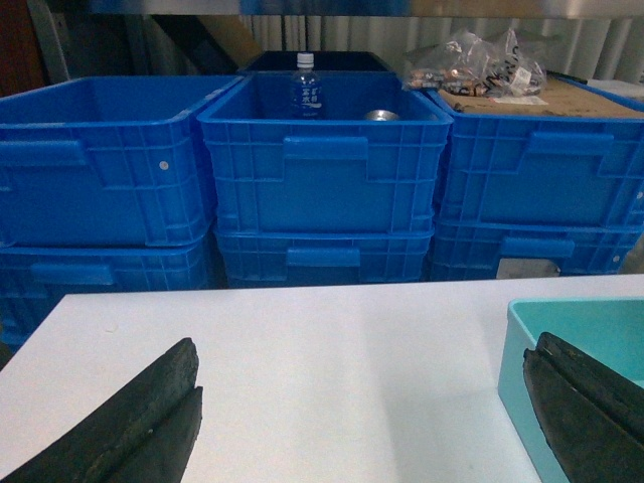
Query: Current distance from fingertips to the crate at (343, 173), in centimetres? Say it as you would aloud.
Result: Forty-four centimetres.
